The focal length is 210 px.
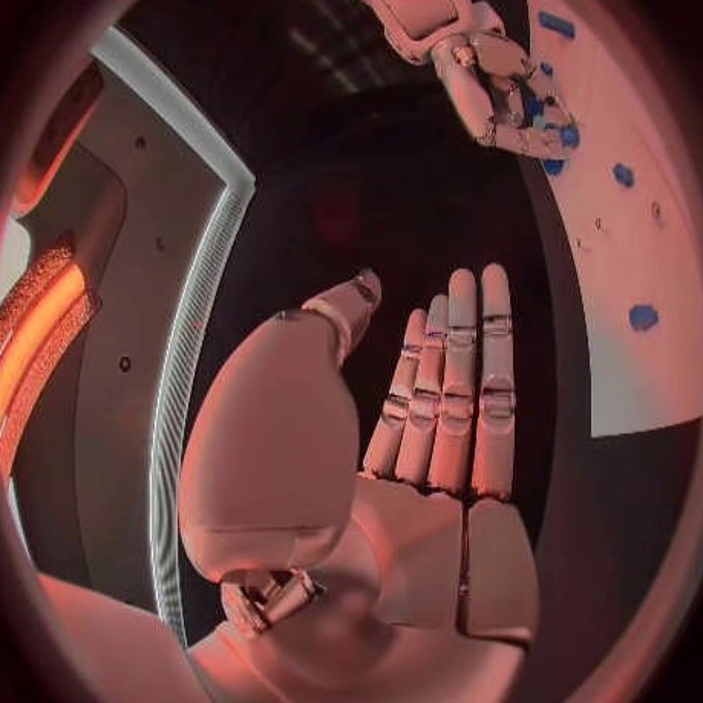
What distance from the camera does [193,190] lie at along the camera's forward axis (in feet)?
3.113

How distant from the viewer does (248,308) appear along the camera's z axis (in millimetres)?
953

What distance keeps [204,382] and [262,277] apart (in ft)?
1.903

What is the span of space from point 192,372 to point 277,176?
3.845ft

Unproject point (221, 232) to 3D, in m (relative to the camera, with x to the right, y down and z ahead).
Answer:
(-0.865, -0.643, 1.137)

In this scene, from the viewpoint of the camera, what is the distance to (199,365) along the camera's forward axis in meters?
1.050

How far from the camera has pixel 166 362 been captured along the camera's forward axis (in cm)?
91.1

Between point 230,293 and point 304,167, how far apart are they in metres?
0.760

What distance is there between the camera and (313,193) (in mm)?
966

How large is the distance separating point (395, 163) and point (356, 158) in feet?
0.792

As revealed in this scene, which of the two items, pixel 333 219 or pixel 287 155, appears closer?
pixel 333 219

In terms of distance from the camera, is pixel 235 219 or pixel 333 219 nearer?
pixel 333 219

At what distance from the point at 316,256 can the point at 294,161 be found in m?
0.811

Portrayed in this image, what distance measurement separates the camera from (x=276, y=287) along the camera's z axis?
90.0cm

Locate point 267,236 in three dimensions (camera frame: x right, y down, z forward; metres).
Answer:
(-0.472, -0.518, 1.043)

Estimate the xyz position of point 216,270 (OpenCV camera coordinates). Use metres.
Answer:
(-0.866, -0.424, 1.133)

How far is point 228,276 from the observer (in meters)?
1.118

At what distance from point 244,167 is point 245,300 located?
953mm

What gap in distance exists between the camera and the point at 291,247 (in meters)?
0.924

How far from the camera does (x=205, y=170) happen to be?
985mm
